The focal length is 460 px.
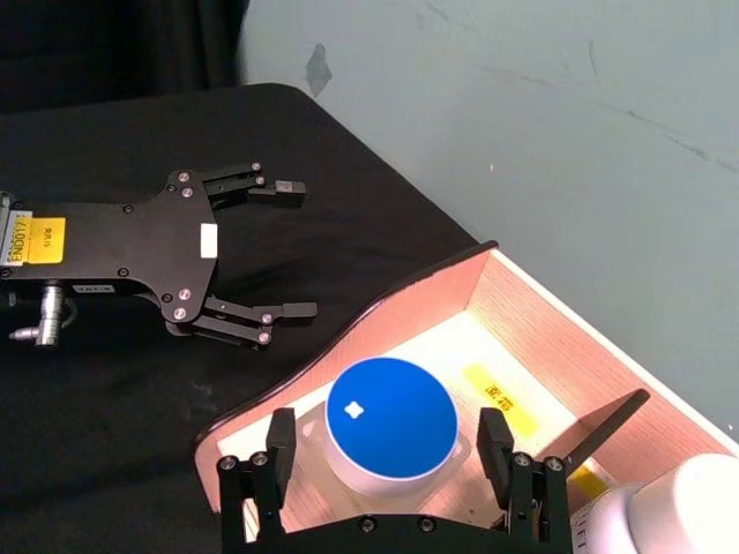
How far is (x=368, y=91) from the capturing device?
578mm

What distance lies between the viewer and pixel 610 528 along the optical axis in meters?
0.139

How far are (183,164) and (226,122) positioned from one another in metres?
0.114

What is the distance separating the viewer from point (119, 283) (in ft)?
0.732

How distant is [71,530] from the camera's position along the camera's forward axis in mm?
254

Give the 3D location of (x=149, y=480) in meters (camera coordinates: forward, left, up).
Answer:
(0.278, 0.134, -0.125)

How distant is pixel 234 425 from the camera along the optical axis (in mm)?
218

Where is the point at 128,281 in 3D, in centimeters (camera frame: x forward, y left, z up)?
(22.2, 11.7, -0.2)

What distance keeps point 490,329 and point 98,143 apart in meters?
0.508

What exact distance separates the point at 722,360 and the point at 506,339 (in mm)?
191

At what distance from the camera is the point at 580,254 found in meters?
0.406

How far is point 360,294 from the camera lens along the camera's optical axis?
41.7cm

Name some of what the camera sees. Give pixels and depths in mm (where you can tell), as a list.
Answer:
- jar (392, 418): 178 mm
- yellow label (498, 398)

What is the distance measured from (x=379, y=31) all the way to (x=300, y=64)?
0.675 ft

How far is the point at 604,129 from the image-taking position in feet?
1.152

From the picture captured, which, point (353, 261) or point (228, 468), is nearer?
point (228, 468)

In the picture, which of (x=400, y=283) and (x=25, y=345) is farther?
(x=25, y=345)

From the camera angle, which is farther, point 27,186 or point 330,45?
point 330,45
